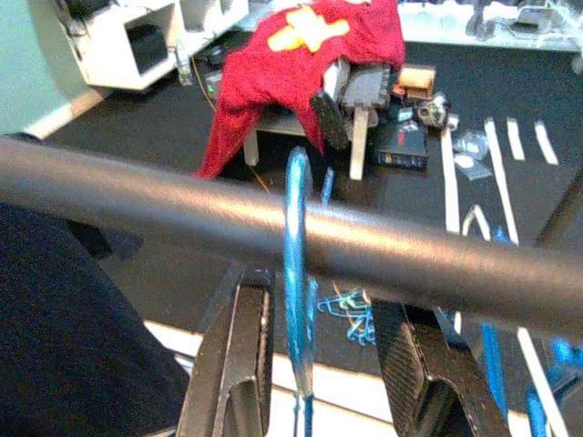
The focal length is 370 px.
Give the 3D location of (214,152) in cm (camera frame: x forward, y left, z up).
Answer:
(137.5, 27.6, 23.5)

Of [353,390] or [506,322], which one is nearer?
[506,322]

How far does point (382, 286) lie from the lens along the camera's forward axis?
77mm

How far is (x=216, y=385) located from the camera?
0.067 metres

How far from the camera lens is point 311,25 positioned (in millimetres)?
1325

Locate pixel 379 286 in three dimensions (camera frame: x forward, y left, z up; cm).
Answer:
(7.7, -1.8, -1.4)

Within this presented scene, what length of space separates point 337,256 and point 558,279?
0.162ft

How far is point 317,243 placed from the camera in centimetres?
7.7

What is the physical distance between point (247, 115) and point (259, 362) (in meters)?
1.245

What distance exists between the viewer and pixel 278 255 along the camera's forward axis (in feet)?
0.253

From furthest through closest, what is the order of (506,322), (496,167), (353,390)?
(496,167) > (353,390) > (506,322)

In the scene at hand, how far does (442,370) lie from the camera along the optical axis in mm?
71

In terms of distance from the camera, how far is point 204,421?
0.220 feet

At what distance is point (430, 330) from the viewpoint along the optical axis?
0.078 meters

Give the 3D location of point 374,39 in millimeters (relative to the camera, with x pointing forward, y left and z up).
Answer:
(1341, -302, 634)

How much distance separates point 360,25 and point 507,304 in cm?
147.2

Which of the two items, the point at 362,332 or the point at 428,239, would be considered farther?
the point at 362,332

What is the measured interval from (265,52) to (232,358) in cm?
134.9

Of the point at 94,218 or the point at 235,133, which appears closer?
the point at 94,218

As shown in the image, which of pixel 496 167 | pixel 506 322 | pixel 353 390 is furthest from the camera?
pixel 496 167

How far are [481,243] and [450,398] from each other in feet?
0.107

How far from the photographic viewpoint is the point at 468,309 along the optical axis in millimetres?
72

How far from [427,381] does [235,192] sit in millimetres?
54
